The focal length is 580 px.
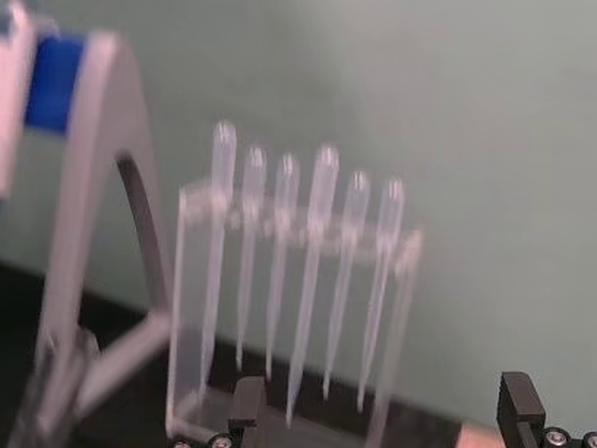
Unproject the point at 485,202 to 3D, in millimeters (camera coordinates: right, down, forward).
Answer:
(239, -27, 722)

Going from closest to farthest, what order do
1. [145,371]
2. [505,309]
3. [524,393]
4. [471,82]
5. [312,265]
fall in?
[524,393] < [312,265] < [145,371] < [471,82] < [505,309]

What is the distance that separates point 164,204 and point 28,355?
434 millimetres

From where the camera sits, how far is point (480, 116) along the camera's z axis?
0.69 m

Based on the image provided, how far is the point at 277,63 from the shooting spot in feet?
2.55

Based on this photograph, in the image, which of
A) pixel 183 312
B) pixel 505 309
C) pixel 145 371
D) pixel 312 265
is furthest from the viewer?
pixel 505 309

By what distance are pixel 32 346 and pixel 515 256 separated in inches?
21.99

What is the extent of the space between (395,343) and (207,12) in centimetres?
58.6

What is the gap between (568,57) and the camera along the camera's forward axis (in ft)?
2.06

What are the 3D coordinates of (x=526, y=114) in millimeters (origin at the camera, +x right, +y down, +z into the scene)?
(272, -130, 666)

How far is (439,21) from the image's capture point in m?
0.67

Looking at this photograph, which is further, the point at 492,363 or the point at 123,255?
the point at 123,255

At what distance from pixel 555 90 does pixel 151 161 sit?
464 mm

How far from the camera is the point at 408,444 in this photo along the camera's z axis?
448 millimetres

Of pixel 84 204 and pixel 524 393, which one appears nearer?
pixel 524 393

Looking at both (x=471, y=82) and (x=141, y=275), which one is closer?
(x=471, y=82)

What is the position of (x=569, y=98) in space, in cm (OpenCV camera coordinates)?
(31.3, -14.5, 64.0)

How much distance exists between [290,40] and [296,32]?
0.01 meters

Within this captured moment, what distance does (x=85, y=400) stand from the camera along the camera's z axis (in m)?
0.45

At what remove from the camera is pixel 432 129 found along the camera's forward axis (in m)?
0.72

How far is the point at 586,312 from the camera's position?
717mm

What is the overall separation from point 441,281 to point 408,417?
0.34 metres

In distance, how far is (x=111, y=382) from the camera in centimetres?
47.5
